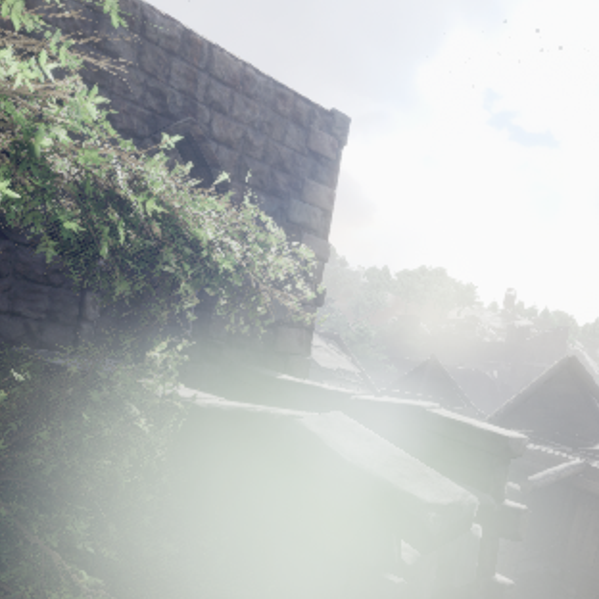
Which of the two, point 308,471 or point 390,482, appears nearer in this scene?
point 390,482

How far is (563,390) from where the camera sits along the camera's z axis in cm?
2303

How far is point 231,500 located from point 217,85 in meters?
6.77

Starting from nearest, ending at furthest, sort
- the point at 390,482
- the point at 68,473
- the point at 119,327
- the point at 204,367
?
the point at 390,482 < the point at 68,473 < the point at 204,367 < the point at 119,327

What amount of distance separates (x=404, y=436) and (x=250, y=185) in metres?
4.74

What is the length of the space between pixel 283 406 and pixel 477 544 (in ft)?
14.7

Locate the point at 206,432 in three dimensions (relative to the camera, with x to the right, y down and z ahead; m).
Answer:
(-0.65, 1.00, 4.62)

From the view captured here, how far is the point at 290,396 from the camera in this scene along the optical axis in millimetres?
8674

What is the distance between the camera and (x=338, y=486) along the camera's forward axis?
3.62 m

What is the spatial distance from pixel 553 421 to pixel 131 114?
20057mm

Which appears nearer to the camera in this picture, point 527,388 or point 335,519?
point 335,519

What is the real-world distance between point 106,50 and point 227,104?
176 centimetres

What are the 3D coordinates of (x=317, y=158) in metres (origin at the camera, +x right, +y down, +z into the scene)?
(0.39, -2.32, 10.80)

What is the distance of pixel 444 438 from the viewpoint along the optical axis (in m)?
6.78

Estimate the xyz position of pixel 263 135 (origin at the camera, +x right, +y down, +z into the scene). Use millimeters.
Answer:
(-452, -2462, 10035)

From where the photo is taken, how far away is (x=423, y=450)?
6.96 metres

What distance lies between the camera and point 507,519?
6308 millimetres

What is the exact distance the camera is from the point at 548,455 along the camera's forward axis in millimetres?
17461

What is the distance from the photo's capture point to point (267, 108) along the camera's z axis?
10061 millimetres

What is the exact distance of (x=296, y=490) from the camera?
3.87 metres

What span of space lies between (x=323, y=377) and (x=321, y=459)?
30.3m

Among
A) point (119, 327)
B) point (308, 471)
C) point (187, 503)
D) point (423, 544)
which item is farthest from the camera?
point (119, 327)
